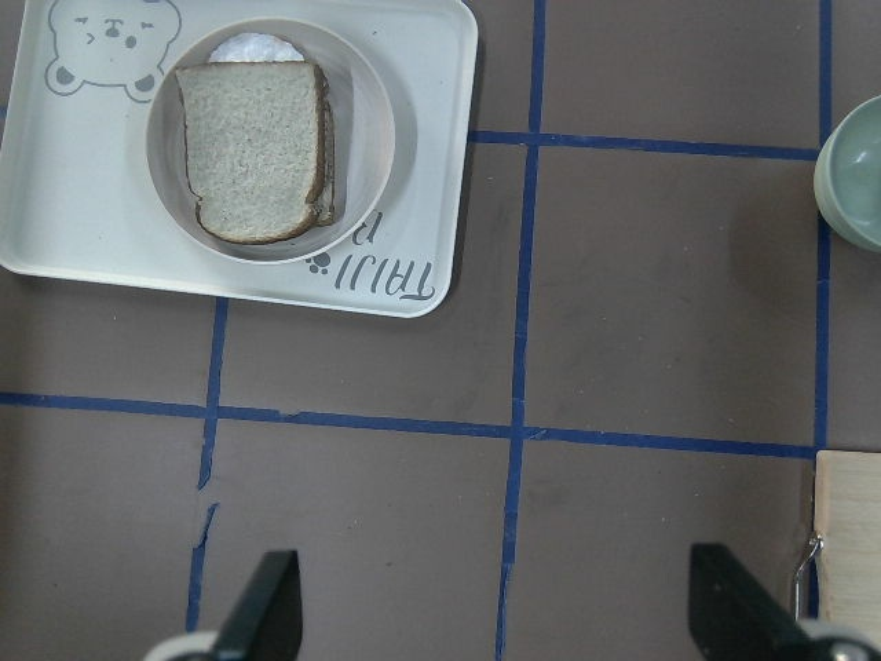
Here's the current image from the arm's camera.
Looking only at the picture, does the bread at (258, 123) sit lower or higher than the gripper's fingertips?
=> The bread at (258, 123) is higher in the picture.
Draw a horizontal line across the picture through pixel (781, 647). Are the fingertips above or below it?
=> In the picture, the fingertips are above pixel (781, 647).
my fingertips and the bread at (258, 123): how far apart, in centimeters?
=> Something like 41.7 cm.
